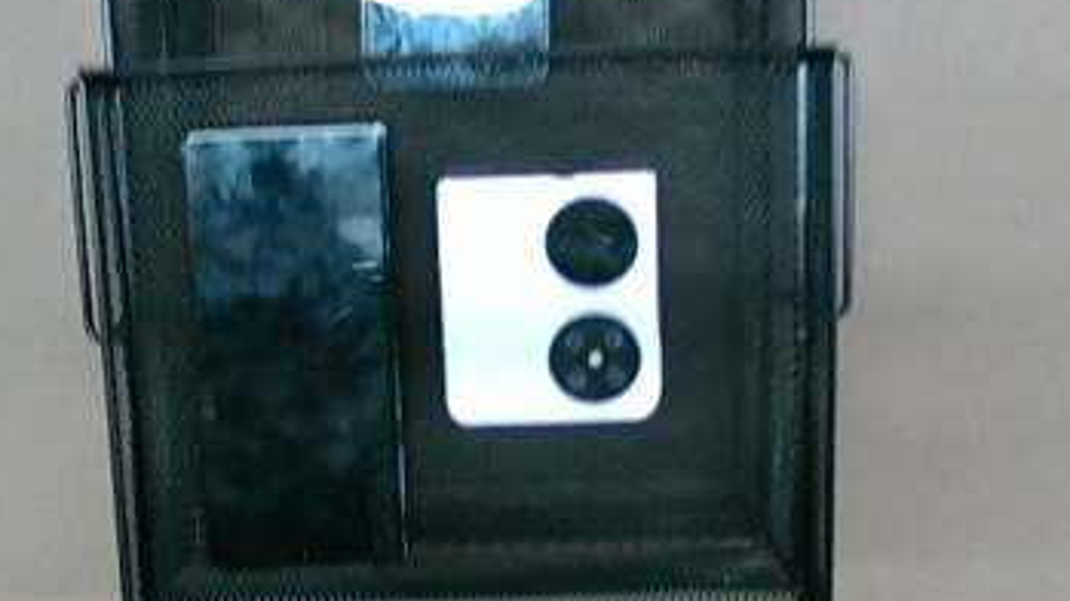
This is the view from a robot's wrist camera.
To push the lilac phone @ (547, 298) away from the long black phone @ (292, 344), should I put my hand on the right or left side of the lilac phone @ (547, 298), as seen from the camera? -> left
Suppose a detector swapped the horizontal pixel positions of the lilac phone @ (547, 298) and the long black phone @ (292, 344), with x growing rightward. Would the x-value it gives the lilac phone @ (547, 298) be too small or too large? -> too small
